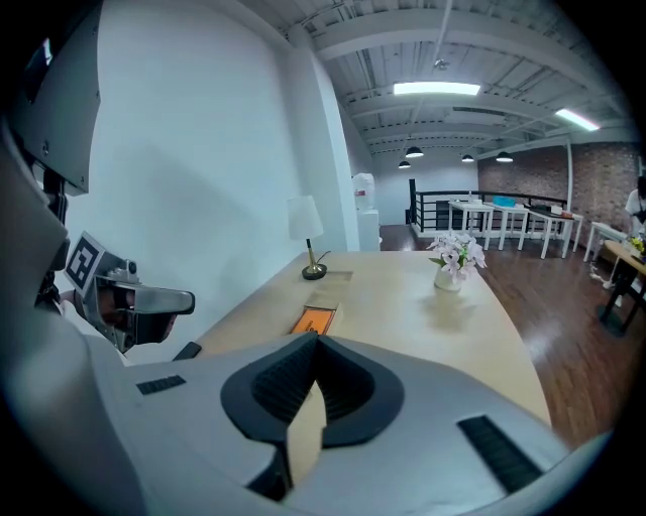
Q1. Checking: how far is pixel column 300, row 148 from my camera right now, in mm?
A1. 1053 mm

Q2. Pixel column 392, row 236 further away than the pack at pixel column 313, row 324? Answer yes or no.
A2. Yes

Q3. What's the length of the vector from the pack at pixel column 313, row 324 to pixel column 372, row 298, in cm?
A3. 25.9 cm

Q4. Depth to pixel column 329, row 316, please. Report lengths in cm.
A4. 38.3 cm

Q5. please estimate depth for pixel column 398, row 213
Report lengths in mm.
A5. 4804 mm

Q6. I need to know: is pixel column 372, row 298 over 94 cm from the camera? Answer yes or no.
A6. No

